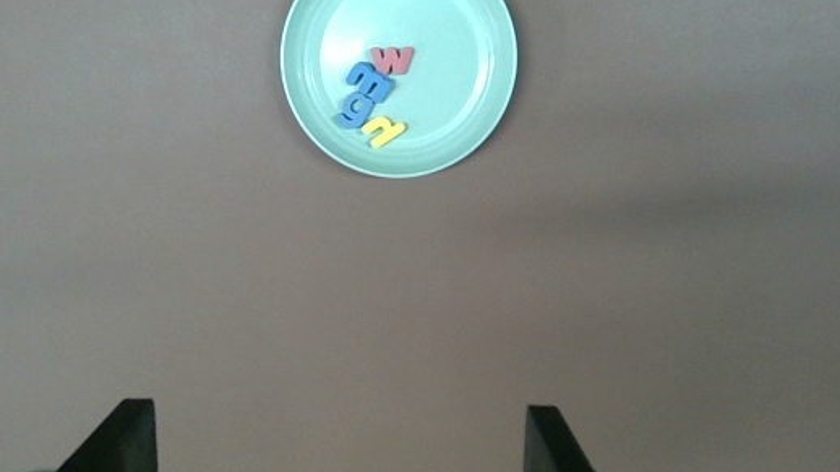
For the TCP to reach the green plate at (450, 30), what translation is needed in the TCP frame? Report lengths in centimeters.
6.9 centimetres to the right, 17.3 centimetres up, 39.2 centimetres forward.

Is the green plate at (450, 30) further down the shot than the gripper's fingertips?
No.

